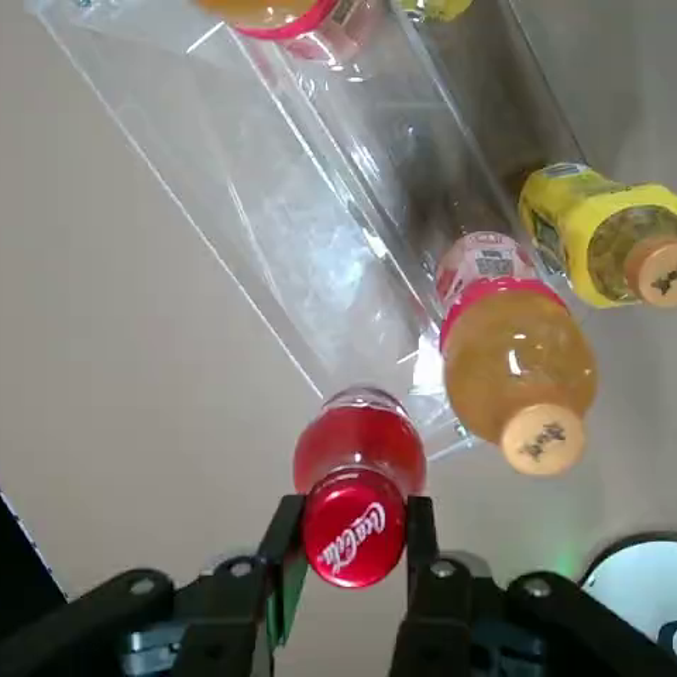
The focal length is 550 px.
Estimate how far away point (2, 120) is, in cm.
44.6
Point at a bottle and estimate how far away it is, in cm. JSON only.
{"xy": [361, 492], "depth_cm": 13.8}
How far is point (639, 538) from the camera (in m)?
0.561
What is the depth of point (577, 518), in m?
0.557
